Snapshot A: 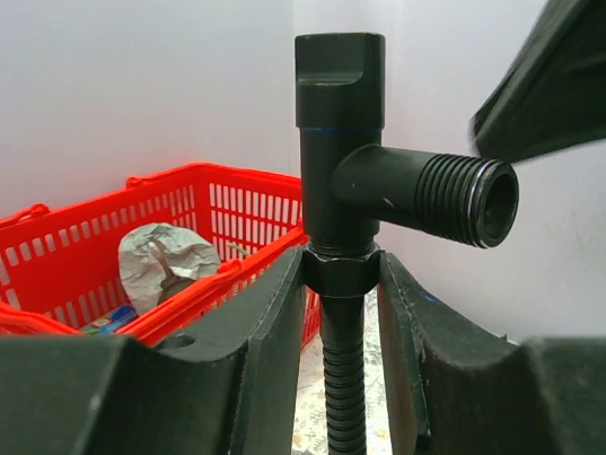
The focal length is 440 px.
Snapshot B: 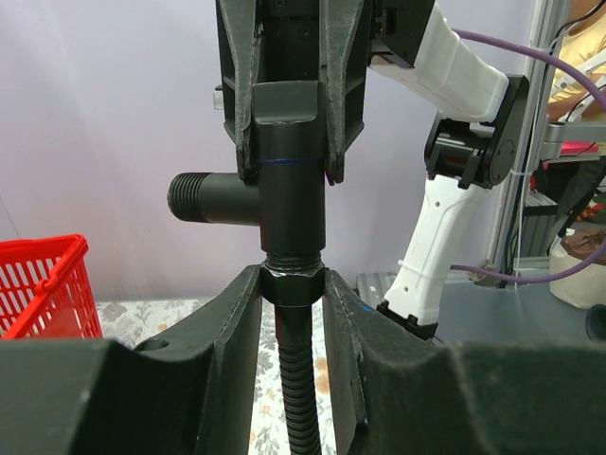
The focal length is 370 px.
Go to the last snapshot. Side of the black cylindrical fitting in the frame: left.
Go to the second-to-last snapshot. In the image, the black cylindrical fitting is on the right.
